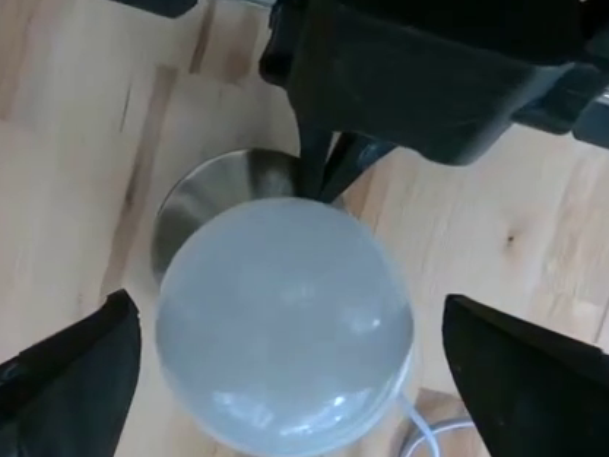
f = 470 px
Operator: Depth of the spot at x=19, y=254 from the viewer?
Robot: about 22.0 centimetres
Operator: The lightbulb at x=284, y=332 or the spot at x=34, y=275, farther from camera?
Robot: the spot at x=34, y=275
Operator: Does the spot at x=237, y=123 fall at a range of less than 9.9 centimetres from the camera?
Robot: no
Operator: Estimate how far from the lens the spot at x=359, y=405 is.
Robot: about 10.1 centimetres
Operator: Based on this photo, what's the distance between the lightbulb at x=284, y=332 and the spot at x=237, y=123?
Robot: about 15.8 centimetres
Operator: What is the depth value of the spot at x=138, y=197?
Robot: about 22.8 centimetres
